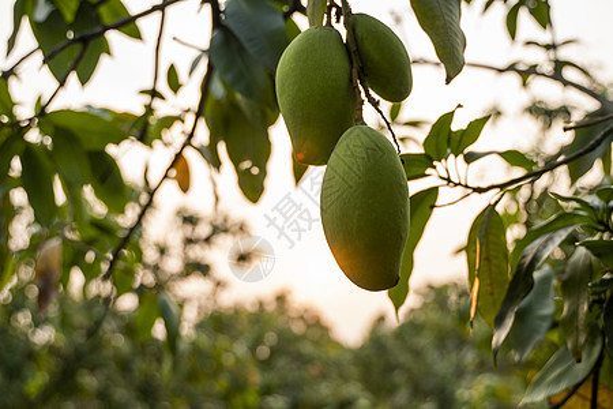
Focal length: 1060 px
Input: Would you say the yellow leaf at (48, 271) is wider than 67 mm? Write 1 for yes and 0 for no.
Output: 0
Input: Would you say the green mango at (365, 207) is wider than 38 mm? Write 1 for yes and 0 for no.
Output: 1
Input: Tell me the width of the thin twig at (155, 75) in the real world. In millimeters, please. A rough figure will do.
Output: 5 mm
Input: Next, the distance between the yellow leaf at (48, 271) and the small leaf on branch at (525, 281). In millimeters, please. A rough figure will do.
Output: 721 mm
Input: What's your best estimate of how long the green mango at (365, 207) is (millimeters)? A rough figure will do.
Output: 113 mm
